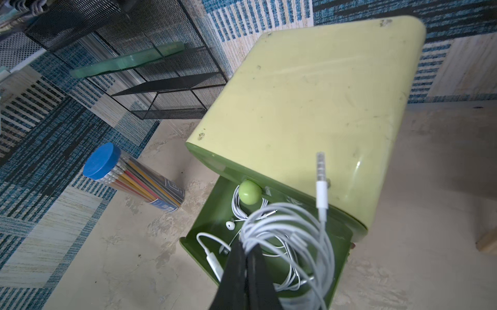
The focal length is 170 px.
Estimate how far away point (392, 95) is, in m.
0.138
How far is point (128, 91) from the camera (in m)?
0.525
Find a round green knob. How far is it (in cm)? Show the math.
Position in the image: (249, 191)
Edge pixels: (239, 185), (258, 200)
Size in pixels = sqrt((258 - 239)**2 + (200 - 185)**2) = 24 px
True size ~ 2.5 cm
Distance = focal length * true size / size in pixels = 170 * 2.5 / 24 = 17.7 cm
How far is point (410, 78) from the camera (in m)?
0.149
